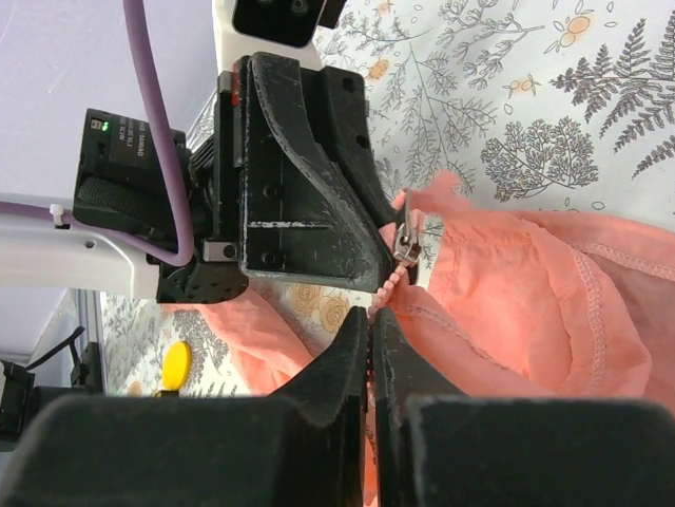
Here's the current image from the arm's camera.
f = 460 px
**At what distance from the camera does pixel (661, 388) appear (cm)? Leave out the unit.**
17.5

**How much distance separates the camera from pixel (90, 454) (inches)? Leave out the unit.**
1.3

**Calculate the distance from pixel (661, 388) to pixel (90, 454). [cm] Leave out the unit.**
21.1

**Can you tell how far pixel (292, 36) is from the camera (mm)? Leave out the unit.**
234

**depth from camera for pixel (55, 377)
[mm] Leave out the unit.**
723

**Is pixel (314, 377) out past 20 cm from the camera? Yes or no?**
No

